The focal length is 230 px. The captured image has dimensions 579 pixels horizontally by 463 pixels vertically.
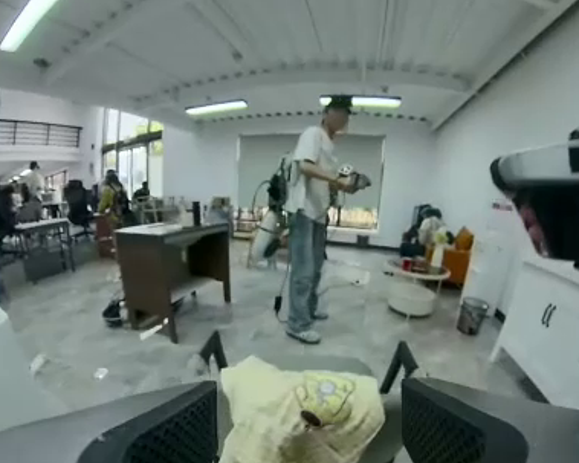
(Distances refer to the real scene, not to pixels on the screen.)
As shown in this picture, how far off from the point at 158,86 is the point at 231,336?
413.2 cm

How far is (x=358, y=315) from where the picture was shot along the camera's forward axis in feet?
6.240

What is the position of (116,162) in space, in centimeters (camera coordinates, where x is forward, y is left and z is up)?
(559.6, 464.5, 198.2)

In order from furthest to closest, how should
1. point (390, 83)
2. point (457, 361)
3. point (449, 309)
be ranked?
1. point (390, 83)
2. point (449, 309)
3. point (457, 361)

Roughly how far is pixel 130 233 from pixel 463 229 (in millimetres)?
3581

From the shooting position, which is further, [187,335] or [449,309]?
[449,309]

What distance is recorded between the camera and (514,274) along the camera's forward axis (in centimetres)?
159.3

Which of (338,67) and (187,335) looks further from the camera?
(338,67)

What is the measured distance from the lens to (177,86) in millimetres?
3547

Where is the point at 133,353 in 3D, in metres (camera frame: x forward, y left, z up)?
(1.240, 1.041, -0.752)

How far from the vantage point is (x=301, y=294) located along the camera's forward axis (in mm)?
1491

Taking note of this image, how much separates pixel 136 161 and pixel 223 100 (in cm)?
315.9

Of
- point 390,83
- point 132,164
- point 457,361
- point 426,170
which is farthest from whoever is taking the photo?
point 132,164

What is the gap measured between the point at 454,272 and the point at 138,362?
332.0 centimetres

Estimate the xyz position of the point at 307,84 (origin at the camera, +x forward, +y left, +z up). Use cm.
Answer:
(322.7, -23.2, 218.3)

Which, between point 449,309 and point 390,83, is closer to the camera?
point 449,309

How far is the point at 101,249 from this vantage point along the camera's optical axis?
345.2cm

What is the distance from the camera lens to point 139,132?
18.011 feet

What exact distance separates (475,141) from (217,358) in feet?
12.725

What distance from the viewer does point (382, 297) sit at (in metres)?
2.328

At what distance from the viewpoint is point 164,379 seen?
3.470 ft

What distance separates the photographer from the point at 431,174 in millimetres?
4556

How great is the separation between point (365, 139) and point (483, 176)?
2924 millimetres
